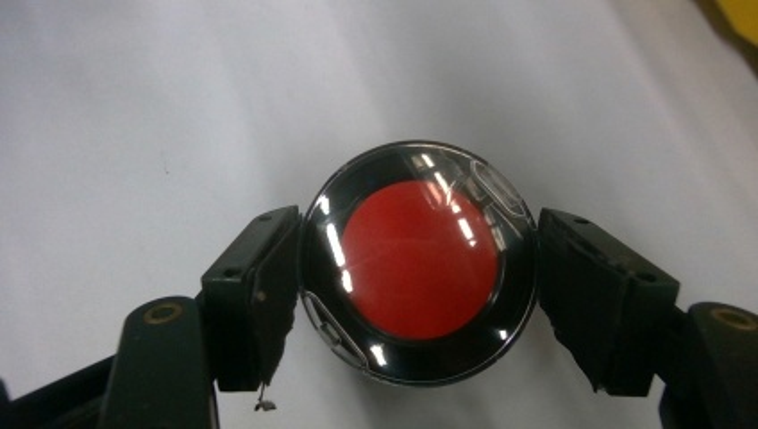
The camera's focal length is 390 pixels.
The round red-faced button is at a depth of 82 millimetres.
Measured across, the round red-faced button comes to 32 millimetres.
